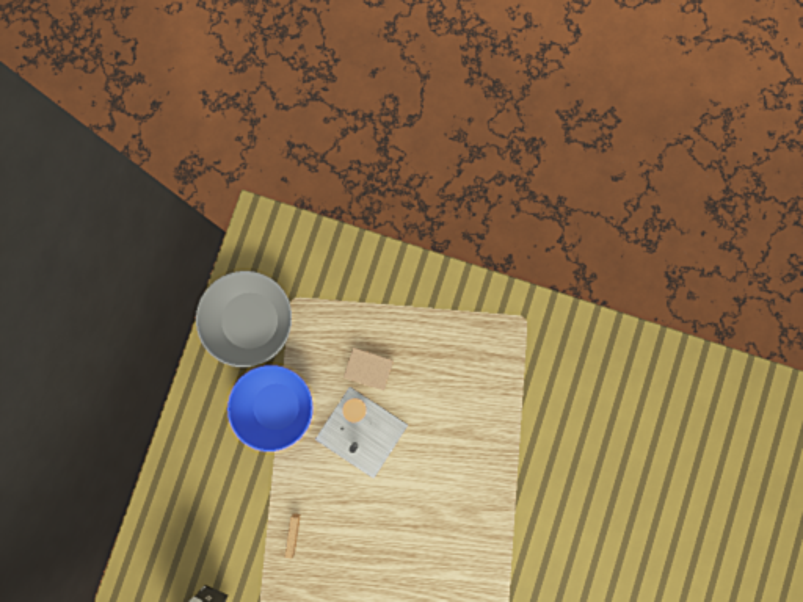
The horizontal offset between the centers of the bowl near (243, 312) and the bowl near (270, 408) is 13.0 cm.
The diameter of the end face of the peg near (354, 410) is 3.3 cm.
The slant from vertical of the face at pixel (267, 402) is 90°.
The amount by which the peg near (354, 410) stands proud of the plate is 0.9 cm.
